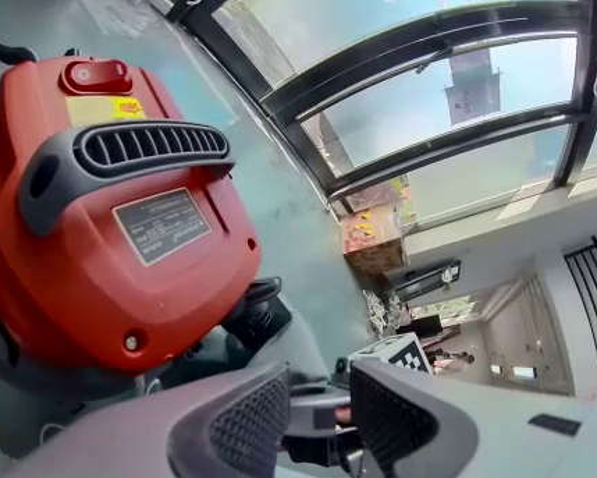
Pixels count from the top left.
the grey label located at (160,227) vs point (355,99) farther = Point (355,99).
estimated depth of point (440,153) = 137 cm.
range to point (203,198) = 15 cm.
additional distance point (440,89) beyond point (141,236) = 98 cm.
point (191,333) depth (from camera) = 11 cm.
